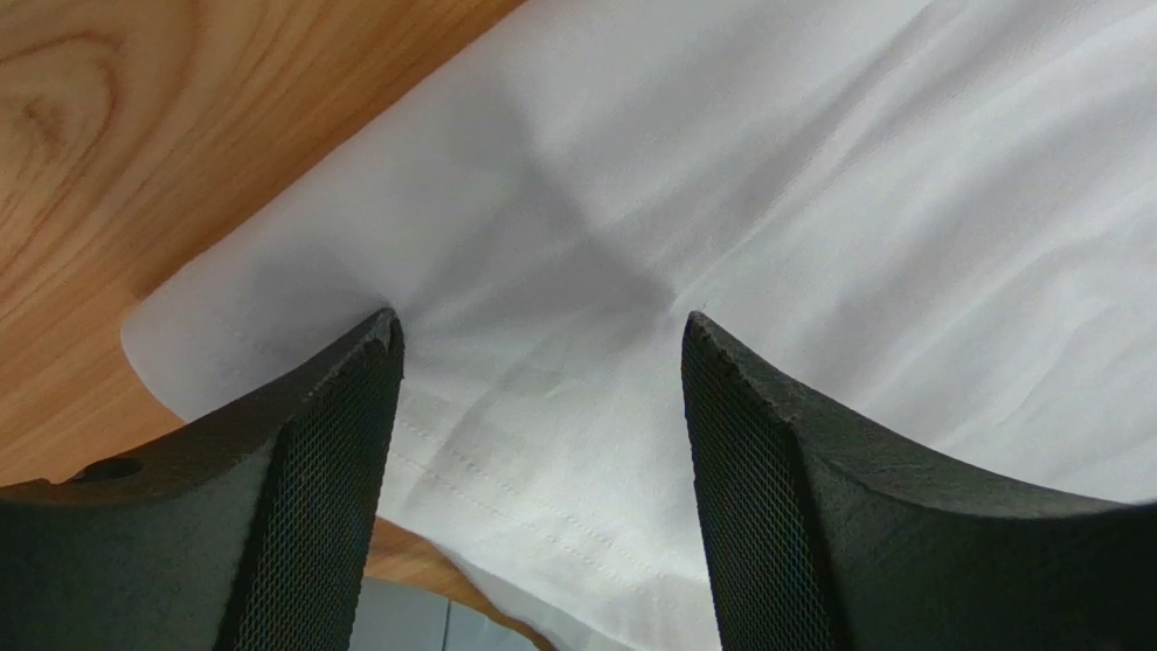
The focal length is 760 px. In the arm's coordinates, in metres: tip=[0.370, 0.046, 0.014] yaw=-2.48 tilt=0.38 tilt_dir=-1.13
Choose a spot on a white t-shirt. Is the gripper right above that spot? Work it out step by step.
White t-shirt: at (873, 160)
Going straight down, the gripper lands at: (536, 318)
Error right in the picture ≈ 0.066 m
Error up in the picture ≈ 0.032 m
Picture right, in the arm's axes = (cos(yaw), sin(yaw)) = (cos(-2.48), sin(-2.48)) = (-0.789, -0.614)
Picture up, in the arm's axes = (-sin(yaw), cos(yaw)) = (0.614, -0.789)
Move = error right × picture right + error up × picture up = 0.066 × (-0.789, -0.614) + 0.032 × (0.614, -0.789) = (-0.032, -0.066) m
Goal = tip + move = (0.370, 0.046) + (-0.032, -0.066) = (0.338, -0.020) m
Distance to move = √((-0.032)² + (-0.066)²) = 0.073 m
Lined up (within 0.02 m)? 0.073 ≥ 0.02, so no
